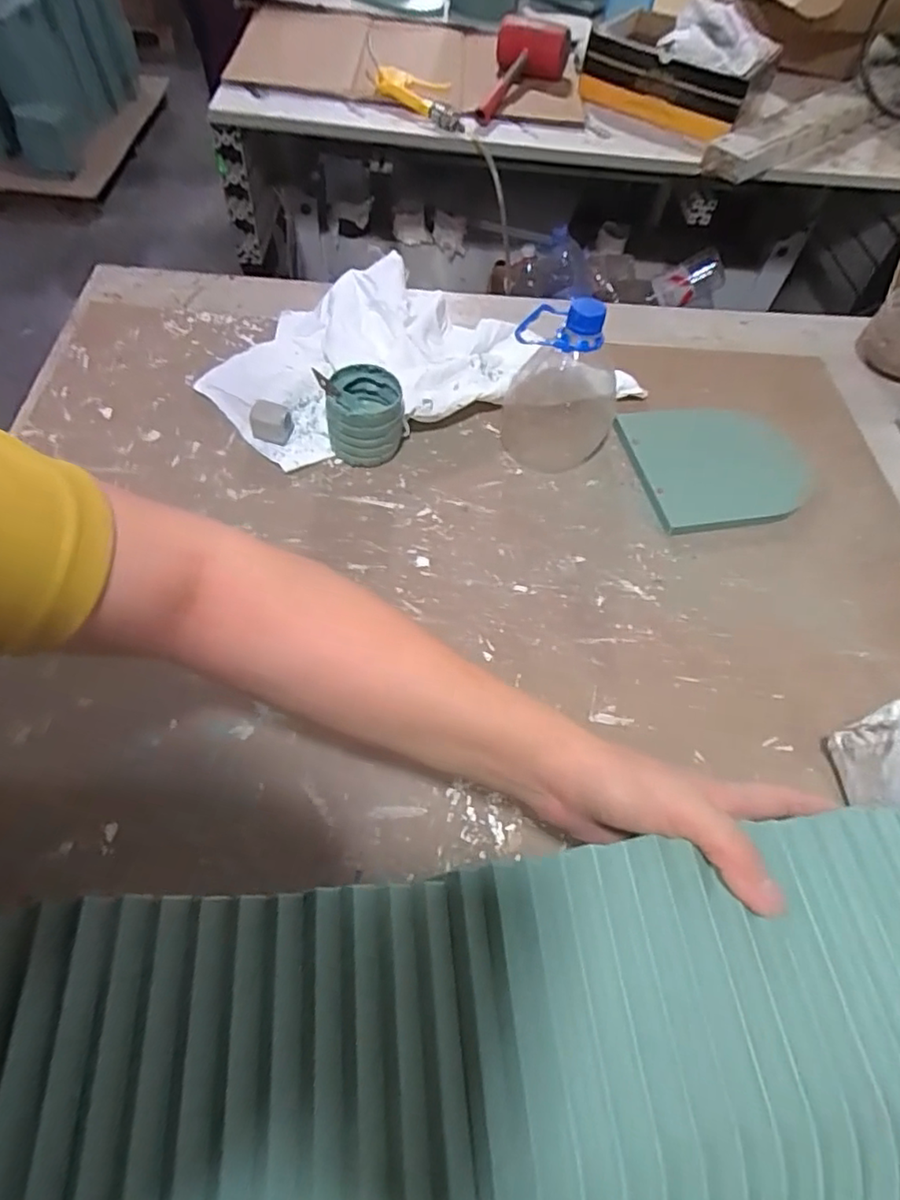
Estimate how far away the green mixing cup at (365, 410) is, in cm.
54.1
